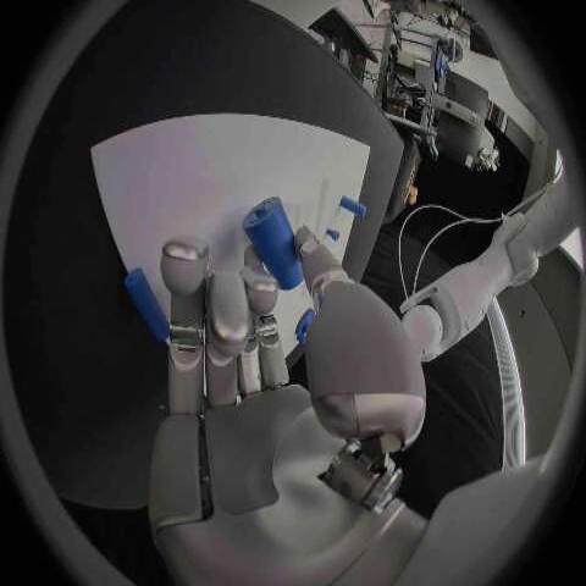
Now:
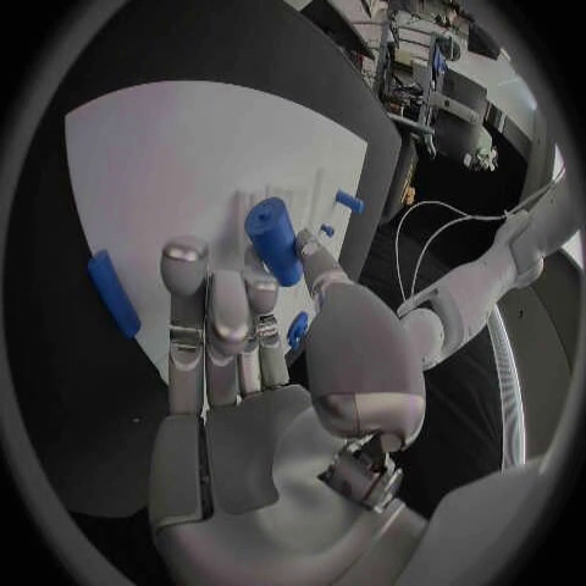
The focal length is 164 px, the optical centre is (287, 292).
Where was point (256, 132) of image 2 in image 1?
[272, 150]
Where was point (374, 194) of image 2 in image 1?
[376, 198]
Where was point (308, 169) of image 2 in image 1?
[315, 179]
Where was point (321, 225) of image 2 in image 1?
[326, 229]
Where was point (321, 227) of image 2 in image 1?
[326, 232]
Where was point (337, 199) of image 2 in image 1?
[341, 205]
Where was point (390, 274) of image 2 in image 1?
[392, 274]
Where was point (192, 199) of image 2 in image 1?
[217, 209]
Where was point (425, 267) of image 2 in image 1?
[426, 266]
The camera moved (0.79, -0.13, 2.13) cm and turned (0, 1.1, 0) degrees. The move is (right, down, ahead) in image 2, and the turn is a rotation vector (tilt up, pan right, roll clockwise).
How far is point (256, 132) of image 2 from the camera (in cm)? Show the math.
Match in image 1: (272, 150)
Lens distortion: too large to triangulate
Depth by eye ~ 10.7 cm
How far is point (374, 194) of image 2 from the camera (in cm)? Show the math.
Match in image 1: (376, 198)
Lens distortion: too large to triangulate
Depth by eye ~ 41.0 cm
